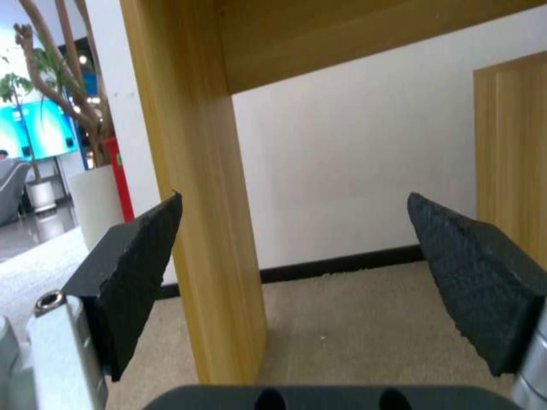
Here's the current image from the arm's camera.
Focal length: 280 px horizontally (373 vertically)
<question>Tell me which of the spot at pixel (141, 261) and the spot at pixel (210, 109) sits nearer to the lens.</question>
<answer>the spot at pixel (141, 261)</answer>
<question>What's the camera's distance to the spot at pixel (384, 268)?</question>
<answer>about 108.6 cm</answer>
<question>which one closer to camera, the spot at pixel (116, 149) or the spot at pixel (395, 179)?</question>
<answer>the spot at pixel (395, 179)</answer>
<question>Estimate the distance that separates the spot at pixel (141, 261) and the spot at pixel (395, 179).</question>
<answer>about 106.3 cm</answer>
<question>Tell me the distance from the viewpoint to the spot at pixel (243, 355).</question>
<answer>about 66.9 cm</answer>
